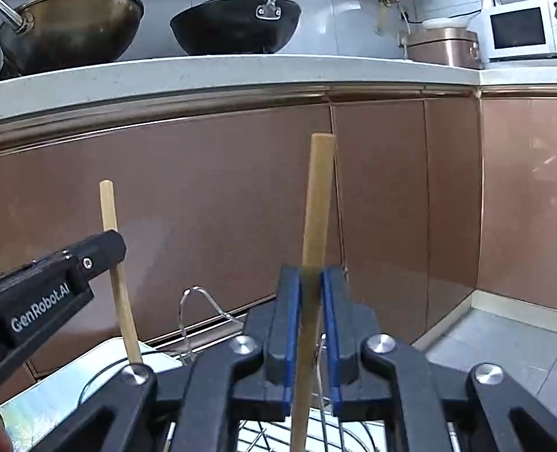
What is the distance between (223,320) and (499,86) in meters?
0.922

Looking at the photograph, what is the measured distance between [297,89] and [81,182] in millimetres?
347

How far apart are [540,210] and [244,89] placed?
2.864 ft

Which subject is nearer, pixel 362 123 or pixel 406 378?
pixel 406 378

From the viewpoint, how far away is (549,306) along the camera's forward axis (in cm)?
83.6

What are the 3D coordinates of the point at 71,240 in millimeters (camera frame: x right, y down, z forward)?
(-262, 26, 393)

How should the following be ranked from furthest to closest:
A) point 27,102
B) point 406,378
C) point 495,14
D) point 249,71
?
1. point 495,14
2. point 249,71
3. point 27,102
4. point 406,378

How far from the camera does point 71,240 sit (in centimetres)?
39.3

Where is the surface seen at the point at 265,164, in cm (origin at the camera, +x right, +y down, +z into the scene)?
(-1.9, -9.2, 52.6)

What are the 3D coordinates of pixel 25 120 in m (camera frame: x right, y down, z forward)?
(-0.304, -0.111, 0.327)

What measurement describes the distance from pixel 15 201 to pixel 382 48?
1498 mm

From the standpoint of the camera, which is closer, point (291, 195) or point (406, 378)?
point (406, 378)

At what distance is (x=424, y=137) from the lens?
734mm

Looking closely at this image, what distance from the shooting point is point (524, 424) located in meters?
0.052

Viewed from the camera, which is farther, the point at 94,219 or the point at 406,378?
the point at 94,219

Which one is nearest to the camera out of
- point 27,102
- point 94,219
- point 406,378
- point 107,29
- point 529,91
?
point 406,378

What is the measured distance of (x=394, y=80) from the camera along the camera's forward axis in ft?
2.079

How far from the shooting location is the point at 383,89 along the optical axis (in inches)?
24.95

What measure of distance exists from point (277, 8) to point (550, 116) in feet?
2.475

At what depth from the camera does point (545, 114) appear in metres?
0.713

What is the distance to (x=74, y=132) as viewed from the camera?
0.367 metres

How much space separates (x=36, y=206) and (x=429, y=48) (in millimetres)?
1406

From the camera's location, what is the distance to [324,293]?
11.2cm
